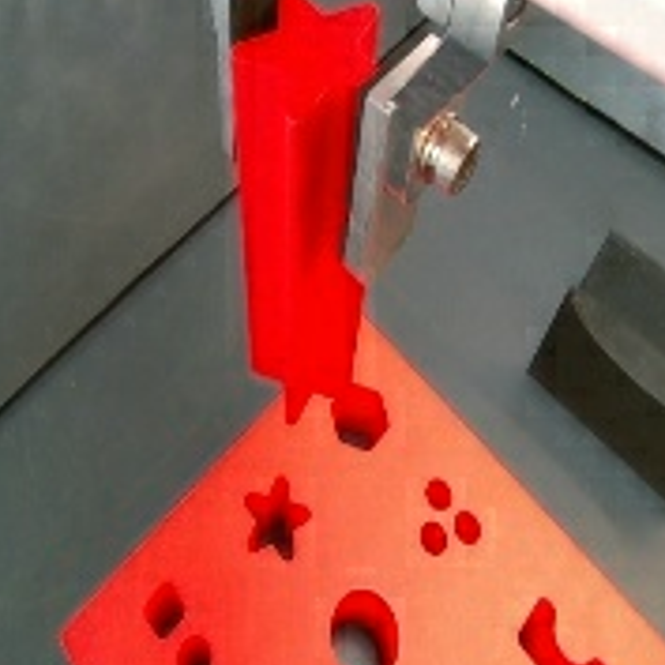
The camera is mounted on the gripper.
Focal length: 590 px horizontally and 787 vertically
Compared to the spot at (103,636), how much farther from the lens is the spot at (648,324) (metres)?
Answer:
0.157 m.
What's the difference between how far the spot at (509,343) is and how far the spot at (234,595) is from the camera (metres)?
Answer:
0.142 m.
So how far away from us is the spot at (430,482) in this picture (metres)?
Answer:
0.349 m.
How far does the spot at (201,20) lie from the point of view of this shot (metres)?
Answer:
0.453 m.
